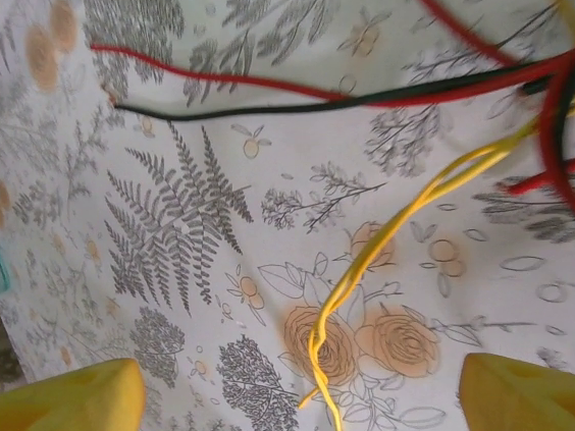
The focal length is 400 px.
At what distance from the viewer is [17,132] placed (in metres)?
0.32

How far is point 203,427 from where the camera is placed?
256 millimetres

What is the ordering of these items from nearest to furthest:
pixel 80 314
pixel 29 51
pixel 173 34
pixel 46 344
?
pixel 173 34, pixel 29 51, pixel 80 314, pixel 46 344

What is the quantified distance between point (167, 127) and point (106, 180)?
0.08m

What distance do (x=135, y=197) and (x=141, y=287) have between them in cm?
6.2

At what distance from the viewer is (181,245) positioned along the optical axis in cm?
21.8

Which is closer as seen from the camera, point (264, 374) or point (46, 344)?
point (264, 374)

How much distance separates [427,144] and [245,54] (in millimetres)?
81

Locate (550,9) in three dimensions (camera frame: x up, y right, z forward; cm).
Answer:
(5.1, 6.5, 9.6)

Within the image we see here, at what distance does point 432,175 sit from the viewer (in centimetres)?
12.4

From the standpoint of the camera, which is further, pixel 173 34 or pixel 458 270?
pixel 173 34

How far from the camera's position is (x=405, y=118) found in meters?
0.12

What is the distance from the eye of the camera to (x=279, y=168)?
0.531 ft

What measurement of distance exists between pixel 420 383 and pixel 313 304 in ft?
0.17

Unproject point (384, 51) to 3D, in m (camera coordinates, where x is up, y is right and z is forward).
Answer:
(0.051, 0.030, 0.124)

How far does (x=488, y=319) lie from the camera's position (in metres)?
0.12

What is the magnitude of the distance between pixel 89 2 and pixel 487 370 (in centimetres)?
24.6

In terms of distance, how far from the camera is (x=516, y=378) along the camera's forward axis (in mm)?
74

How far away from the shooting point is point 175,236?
0.721 feet

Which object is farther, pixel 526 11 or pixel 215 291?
pixel 215 291

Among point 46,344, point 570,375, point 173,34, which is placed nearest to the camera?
point 570,375

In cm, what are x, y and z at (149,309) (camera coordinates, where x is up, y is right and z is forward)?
(-6.1, -9.0, 26.0)

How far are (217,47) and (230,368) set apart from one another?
0.536ft
